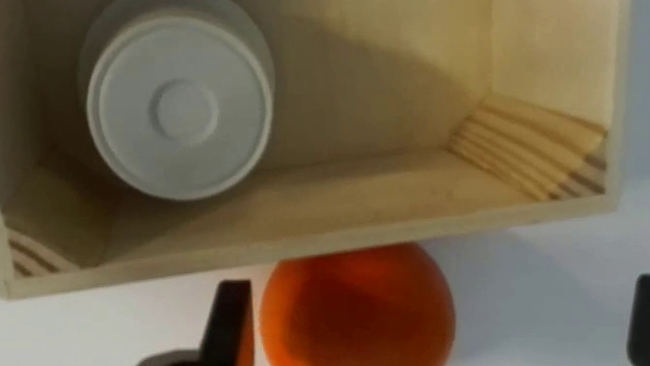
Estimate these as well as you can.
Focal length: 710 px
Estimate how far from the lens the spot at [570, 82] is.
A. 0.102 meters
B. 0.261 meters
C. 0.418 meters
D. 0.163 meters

D

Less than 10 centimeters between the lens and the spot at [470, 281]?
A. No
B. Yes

A

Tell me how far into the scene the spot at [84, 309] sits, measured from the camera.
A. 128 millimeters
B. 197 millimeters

B

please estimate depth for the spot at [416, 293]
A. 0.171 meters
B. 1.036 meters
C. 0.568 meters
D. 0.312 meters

A

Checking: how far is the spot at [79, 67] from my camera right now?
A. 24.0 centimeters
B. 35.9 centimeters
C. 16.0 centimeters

C

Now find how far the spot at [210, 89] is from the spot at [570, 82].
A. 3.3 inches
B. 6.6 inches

A

